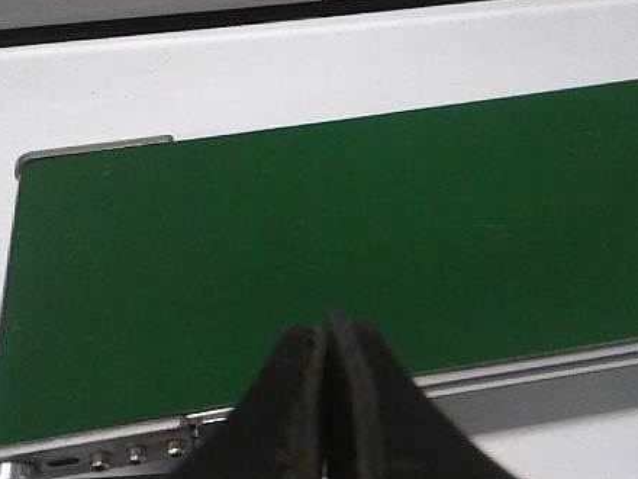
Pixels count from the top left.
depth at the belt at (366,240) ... 32.7 cm
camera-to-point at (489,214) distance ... 33.4 cm
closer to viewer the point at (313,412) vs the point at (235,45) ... The point at (313,412)
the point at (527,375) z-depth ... 29.9 cm
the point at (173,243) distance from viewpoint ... 32.9 cm
